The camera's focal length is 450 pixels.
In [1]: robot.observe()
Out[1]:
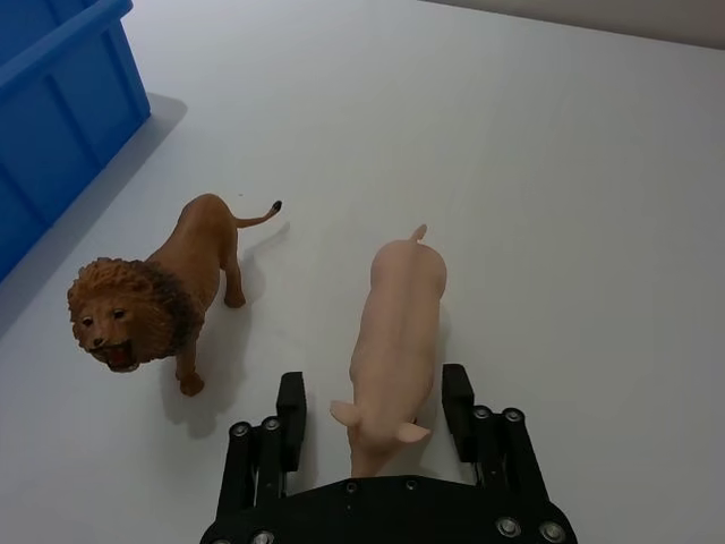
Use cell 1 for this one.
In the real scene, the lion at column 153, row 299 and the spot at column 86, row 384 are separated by 0.08 m, point to point.
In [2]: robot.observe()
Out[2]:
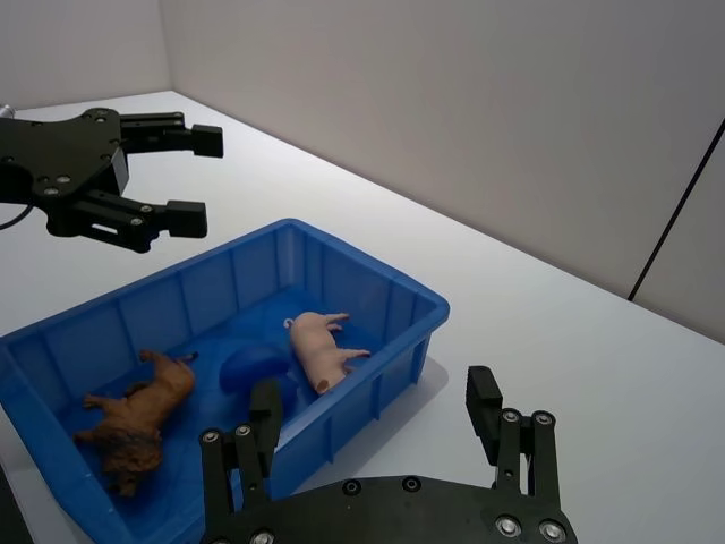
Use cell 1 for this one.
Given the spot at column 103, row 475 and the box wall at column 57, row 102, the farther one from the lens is the box wall at column 57, row 102.
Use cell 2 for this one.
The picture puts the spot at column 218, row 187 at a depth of 0.61 m.
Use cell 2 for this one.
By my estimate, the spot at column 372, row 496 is 0.11 m from the camera.
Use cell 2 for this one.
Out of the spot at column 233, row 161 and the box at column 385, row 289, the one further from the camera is the spot at column 233, row 161.
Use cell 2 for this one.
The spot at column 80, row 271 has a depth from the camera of 0.44 m.
